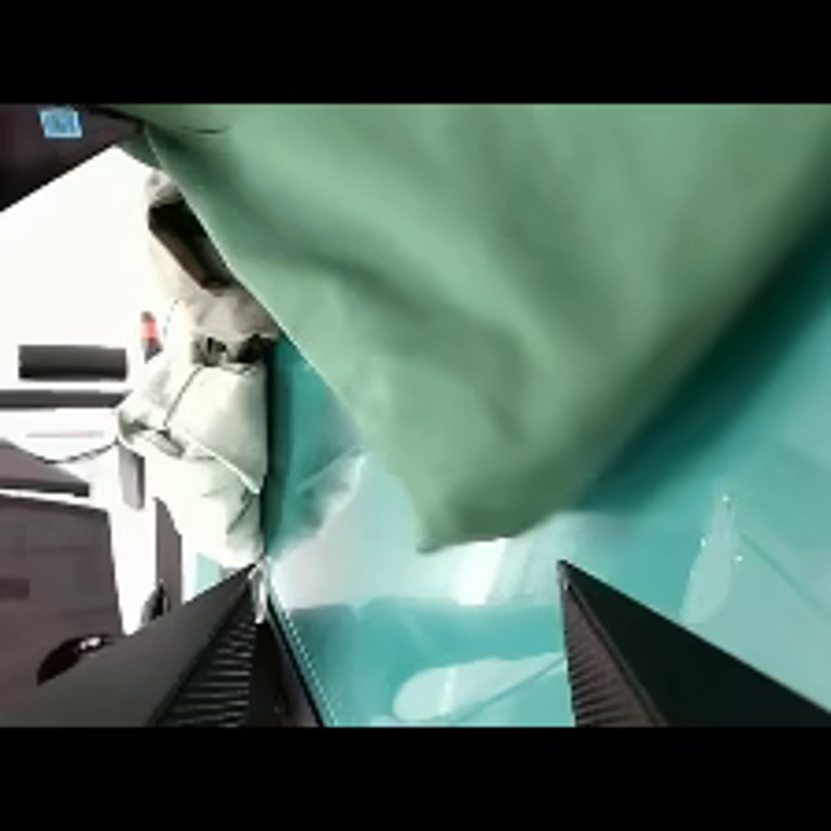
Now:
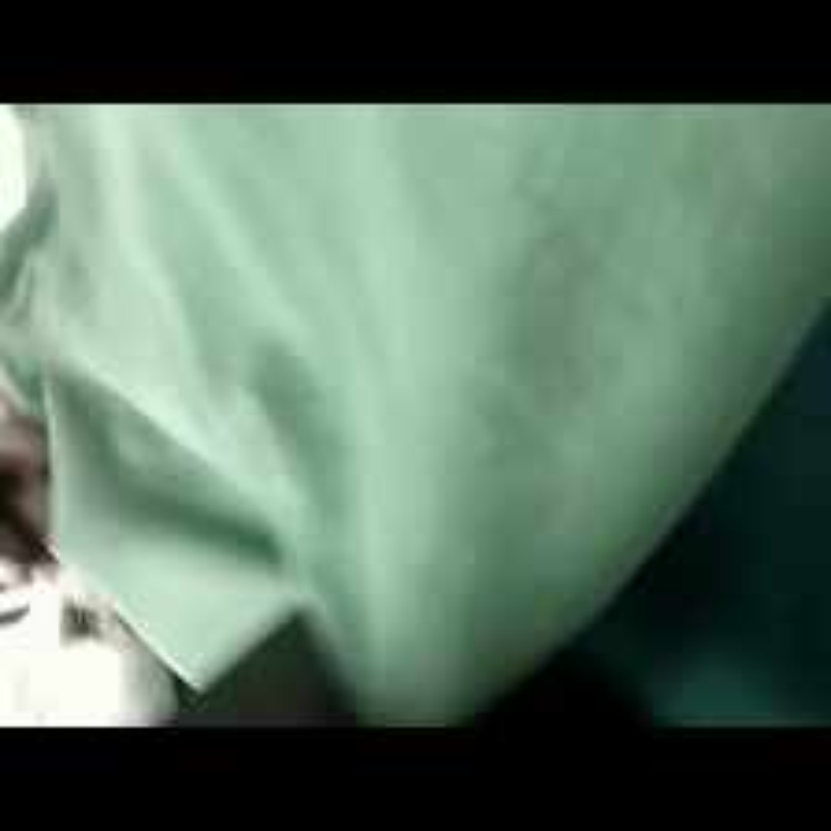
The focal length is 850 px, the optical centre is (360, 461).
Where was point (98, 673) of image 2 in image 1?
[214, 392]
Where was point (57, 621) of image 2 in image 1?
[188, 350]
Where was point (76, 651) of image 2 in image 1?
[200, 374]
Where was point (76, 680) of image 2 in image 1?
[197, 394]
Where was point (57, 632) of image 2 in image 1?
[187, 358]
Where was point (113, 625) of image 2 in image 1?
[229, 362]
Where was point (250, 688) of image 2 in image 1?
on the gripper
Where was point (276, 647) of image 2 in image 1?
on the gripper
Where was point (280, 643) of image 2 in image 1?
on the gripper
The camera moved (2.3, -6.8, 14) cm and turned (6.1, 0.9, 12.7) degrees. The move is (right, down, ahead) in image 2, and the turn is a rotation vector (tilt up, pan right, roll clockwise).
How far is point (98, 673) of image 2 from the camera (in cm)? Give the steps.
Match in image 1: (214, 392)
Lens distortion: small
Without the rotation = (214, 392) rotated by (-6.1, -0.9, -12.7) degrees = (199, 517)
Parallax in y = 517 - 673 = -156 px
Pixels from centre = 517 - 461 = 56 px
Depth = (focal length * move down - pixels from centre * move ahead) / parallax = (850 * (-6.8) - 56 * 14) / (-156) = (-5780 - 784) / (-156) = -6564 / (-156) = 42.1 cm
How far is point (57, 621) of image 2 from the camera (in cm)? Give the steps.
Match in image 1: (188, 350)
Lens distortion: small
Without the rotation = (188, 350) rotated by (-6.1, -0.9, -12.7) degrees = (165, 482)
Parallax in y = 482 - 621 = -139 px
Pixels from centre = 482 - 461 = 21 px
Depth = (focal length * move down - pixels from centre * move ahead) / parallax = (850 * (-6.8) - 21 * 14) / (-139) = (-5780 - 294) / (-139) = -6074 / (-139) = 43.7 cm
